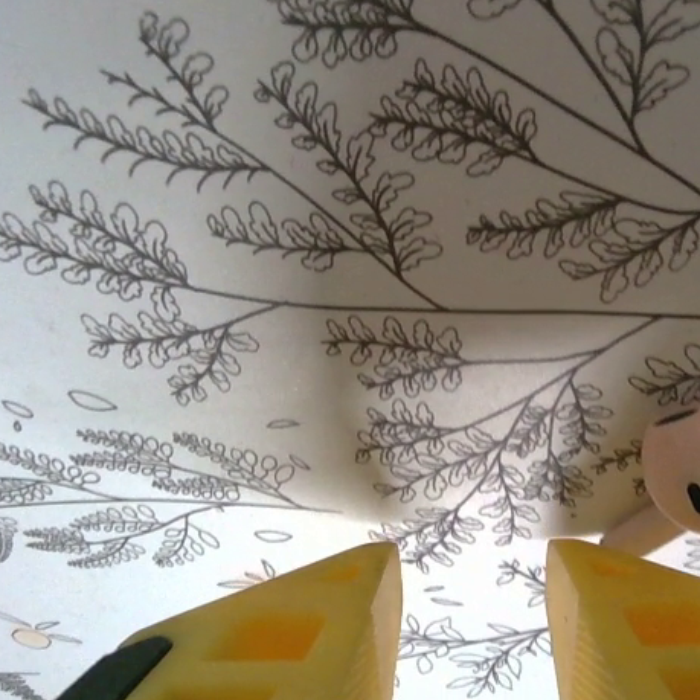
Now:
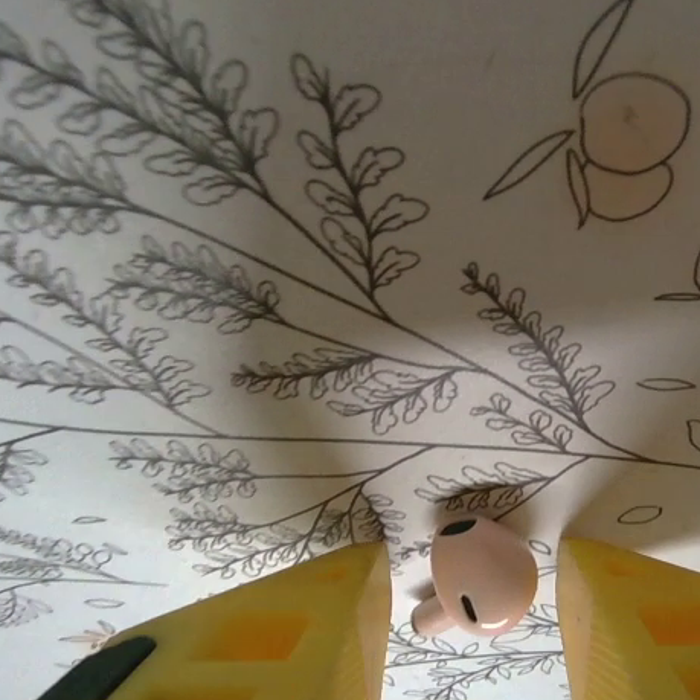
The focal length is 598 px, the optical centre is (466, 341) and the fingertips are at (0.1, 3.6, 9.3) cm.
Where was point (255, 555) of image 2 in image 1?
[441, 471]
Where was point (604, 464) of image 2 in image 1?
out of view
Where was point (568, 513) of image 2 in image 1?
out of view
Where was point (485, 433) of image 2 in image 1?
out of view
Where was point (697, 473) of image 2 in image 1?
out of view
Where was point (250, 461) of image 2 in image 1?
[463, 342]
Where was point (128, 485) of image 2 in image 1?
[332, 377]
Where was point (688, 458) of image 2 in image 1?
out of view
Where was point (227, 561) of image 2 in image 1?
[411, 479]
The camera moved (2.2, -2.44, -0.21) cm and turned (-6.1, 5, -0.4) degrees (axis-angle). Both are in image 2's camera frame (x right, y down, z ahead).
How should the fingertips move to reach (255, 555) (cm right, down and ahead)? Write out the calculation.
In image 1: (441, 471)
Lens distortion: small
With the camera's turn undone = (441, 471) rotated by (6.1, -5, 0.4) degrees = (389, 406)
Parallax in y = 406 − 555 = -149 px
Pixels from centre = 406 − 341 = 65 px
Depth = (focal length × move down − pixels from centre × move ahead) / parallax = (598 × (-2.44) − 65 × (-0.21)) / (-149) = (-1459.12 − (-13.65)) / (-149) = -1445.47 / (-149) = 9.7 cm
Right of the camera = (x − centre x) × depth / focal length = (255 − 466) × 9.7 / 598 = -3.4 cm
Down from the camera = (y − centre y) × depth / focal length = (555 − 341) × 9.7 / 598 = 3.5 cm
Offset = (right, down, depth) − fingertips = (-3.4, 3.5, 9.7) − (0.1, 3.6, 9.3) = (-3.5, -0.1, 0.4) cm
Is that point where the fingertips would close? maybe
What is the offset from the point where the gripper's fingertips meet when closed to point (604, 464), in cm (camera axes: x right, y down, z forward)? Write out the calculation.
In image 1: out of view, so can't triangulate
Depth by eye ≈ 7.9 cm
Right of the camera = (x − centre x) × depth / focal length = (604 − 466) × 7.9 / 598 = 1.8 cm
Down from the camera = (y − centre y) × depth / focal length = (464 − 341) × 7.9 / 598 = 1.6 cm
Offset = (right, down, depth) − fingertips = (1.8, 1.6, 7.9) − (0.1, 3.6, 9.3) = (1.7, -2.0, -1.4) cm
Is that point where the fingertips would close? no
